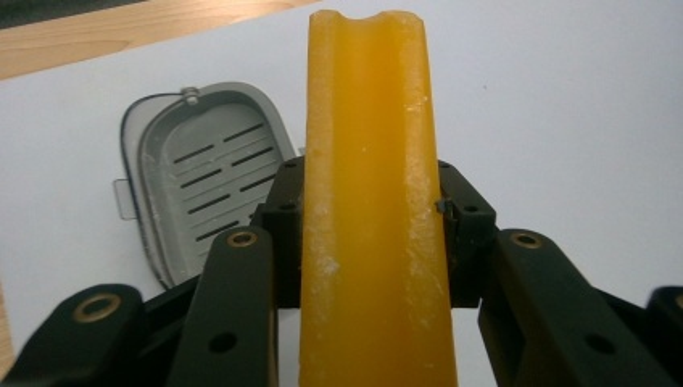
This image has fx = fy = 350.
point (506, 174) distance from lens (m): 0.270
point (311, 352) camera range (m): 0.070
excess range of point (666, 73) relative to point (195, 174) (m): 0.143
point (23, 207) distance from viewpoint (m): 0.206
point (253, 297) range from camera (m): 0.061
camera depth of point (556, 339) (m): 0.052
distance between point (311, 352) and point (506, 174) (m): 0.245
